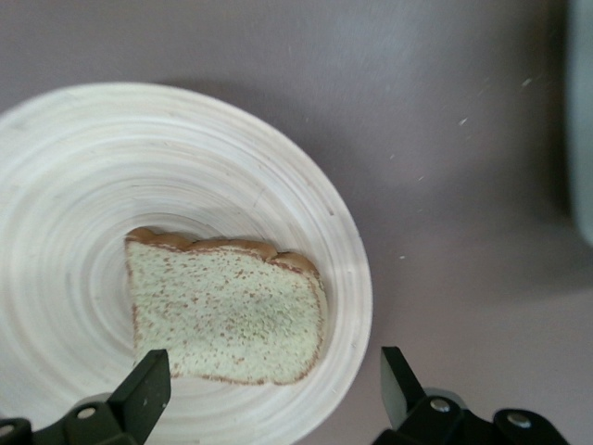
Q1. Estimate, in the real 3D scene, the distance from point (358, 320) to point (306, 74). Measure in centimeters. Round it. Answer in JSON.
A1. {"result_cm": 17}

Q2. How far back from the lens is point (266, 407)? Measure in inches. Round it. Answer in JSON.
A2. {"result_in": 12}

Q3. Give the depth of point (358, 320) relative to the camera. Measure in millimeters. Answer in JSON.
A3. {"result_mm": 253}

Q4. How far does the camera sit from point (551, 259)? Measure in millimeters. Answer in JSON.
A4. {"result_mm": 287}

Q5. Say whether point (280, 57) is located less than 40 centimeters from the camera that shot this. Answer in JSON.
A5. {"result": true}

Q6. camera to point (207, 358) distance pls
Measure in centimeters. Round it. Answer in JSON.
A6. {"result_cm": 27}

